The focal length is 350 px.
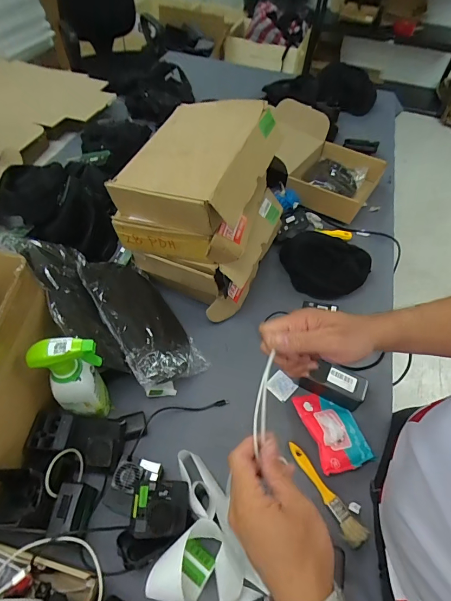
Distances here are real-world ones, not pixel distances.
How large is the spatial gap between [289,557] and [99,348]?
42.9 centimetres

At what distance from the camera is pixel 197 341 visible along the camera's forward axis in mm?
734

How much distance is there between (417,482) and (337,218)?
772 mm

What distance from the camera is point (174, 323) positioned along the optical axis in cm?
73.6

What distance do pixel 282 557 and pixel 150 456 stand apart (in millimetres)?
370

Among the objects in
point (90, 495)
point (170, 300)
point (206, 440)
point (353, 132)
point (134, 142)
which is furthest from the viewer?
point (353, 132)

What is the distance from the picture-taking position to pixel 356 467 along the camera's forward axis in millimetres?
601

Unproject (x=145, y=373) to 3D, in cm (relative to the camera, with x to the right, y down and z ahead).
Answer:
(-13.6, 12.4, 60.2)

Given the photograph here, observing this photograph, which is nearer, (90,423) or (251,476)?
(251,476)

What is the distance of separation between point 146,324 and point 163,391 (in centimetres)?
13.1

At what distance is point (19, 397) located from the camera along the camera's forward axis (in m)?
0.497

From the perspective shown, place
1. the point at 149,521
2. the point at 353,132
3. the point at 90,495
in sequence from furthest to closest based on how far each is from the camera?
the point at 353,132
the point at 90,495
the point at 149,521

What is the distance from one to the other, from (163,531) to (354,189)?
100.7 centimetres

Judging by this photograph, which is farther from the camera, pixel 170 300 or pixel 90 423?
pixel 170 300

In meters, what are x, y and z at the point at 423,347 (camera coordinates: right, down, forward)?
(0.231, 0.055, 0.412)

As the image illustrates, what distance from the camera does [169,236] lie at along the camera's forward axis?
0.632 meters

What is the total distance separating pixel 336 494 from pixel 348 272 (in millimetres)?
477

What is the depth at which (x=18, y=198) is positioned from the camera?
0.729 metres

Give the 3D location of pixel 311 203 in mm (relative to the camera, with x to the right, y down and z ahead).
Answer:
(235, -265, 967)

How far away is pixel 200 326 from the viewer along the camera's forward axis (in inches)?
29.74

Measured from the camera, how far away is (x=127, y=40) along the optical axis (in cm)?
233.7

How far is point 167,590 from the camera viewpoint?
47.0cm
